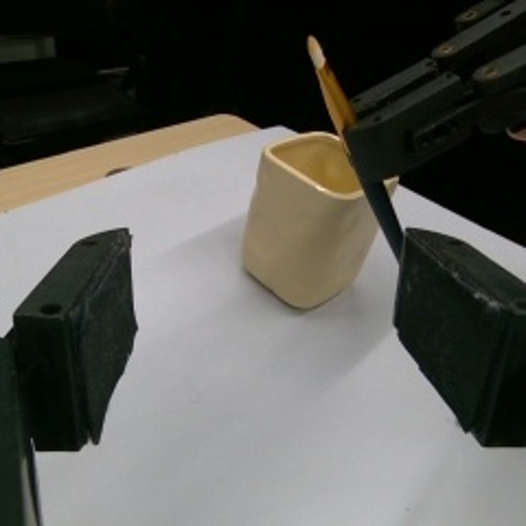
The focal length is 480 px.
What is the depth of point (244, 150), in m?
0.585
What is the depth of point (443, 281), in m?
0.086
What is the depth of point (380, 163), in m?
0.165
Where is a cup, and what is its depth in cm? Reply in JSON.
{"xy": [312, 226], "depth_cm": 33.2}
